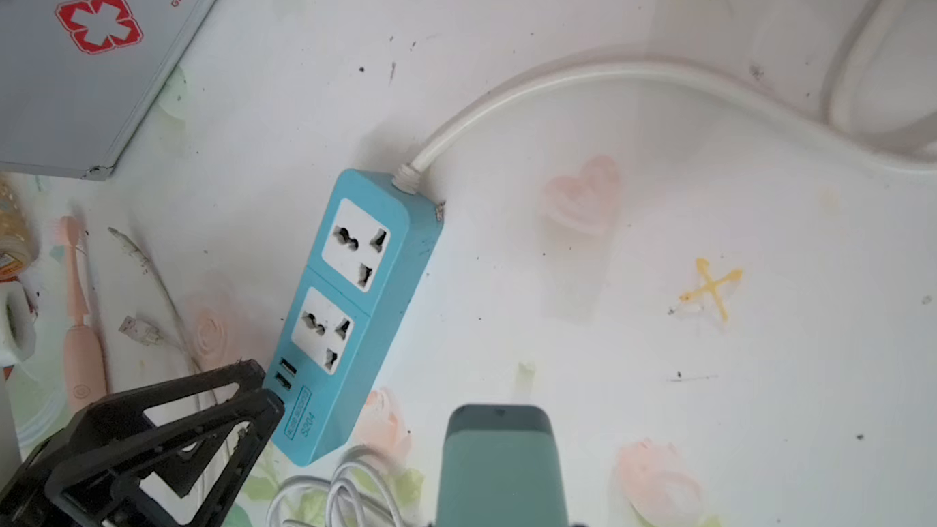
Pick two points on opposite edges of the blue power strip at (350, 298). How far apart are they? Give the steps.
Actual size ≈ 16.1 cm
Edge pixels: (286, 453), (396, 188)
Size in the image = √((396 − 286)² + (453 − 188)²) = 287 px
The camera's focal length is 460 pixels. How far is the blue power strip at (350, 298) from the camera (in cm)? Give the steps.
Distance = focal length × actual size / size in the image = 460 × 16.1 / 287 = 25.8 cm
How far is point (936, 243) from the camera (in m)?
0.168
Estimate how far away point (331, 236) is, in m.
0.240
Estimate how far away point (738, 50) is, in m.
0.185
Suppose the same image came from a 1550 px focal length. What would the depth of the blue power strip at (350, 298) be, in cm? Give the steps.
Distance = focal length × actual size / size in the image = 1550 × 16.1 / 287 = 87.0 cm
